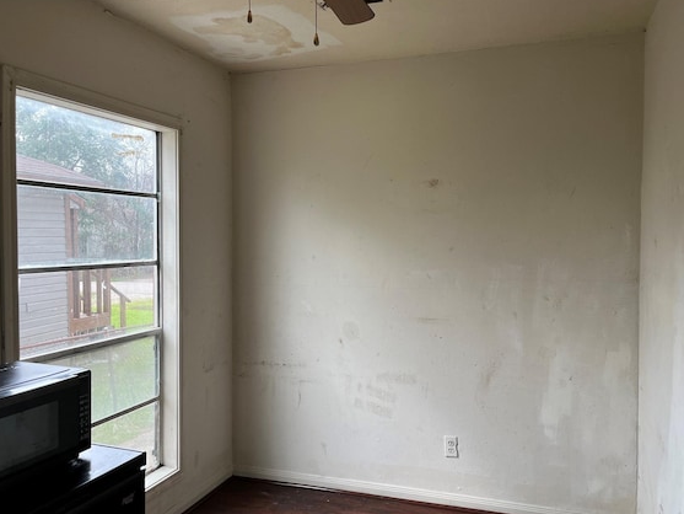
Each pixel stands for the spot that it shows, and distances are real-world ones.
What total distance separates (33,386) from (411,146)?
7.47 feet

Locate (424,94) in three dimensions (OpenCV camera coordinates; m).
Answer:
(0.47, -0.94, 3.07)

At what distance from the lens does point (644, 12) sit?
2466mm

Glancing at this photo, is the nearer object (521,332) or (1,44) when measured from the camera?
(1,44)

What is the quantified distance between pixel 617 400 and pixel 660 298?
2.56ft

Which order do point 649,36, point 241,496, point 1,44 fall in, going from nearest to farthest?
point 1,44 < point 649,36 < point 241,496

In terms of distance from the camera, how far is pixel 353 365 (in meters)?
3.26

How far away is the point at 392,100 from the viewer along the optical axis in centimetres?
313

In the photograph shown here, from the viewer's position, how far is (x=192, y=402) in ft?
10.2

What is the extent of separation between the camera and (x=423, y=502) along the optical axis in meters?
3.10

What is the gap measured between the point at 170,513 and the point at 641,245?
285cm

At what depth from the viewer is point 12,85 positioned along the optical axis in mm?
2013

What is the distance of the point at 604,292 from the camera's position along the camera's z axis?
279 cm

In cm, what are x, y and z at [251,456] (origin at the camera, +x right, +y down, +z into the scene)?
(-59, 130, 349)

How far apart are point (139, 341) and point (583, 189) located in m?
2.48

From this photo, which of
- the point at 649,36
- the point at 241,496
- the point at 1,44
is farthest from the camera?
the point at 241,496

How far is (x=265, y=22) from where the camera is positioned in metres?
2.61

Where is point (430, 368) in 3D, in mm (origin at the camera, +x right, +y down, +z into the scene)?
(514, 646, 3095)

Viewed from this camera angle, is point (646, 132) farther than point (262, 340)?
No

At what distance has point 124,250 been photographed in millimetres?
2738

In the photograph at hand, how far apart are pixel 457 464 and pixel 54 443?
224 cm

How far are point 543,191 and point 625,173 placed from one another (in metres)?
0.41
